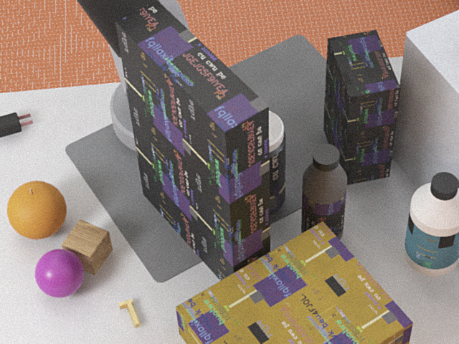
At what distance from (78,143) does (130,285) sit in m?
0.23

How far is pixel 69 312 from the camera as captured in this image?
1.31 m

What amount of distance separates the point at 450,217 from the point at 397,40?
64.92 inches

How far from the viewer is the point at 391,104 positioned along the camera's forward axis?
1.30 meters

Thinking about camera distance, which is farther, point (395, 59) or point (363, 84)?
point (395, 59)

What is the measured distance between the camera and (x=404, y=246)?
1350 mm

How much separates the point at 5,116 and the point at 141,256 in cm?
28.5

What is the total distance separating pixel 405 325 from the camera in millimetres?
1217

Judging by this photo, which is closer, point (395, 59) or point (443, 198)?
point (443, 198)

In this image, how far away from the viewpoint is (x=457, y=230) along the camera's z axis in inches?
49.60

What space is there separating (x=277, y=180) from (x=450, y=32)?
264mm

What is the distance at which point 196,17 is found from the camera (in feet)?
9.57

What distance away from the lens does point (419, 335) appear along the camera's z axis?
127.9cm

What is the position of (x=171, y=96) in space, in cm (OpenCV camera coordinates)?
(-6.0, -7.8, 114.8)

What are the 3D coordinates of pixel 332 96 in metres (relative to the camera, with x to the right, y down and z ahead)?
(0.126, -0.093, 1.371)

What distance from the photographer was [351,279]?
1255mm

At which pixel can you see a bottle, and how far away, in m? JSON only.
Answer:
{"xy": [434, 226], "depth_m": 1.251}

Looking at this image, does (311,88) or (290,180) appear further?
(311,88)
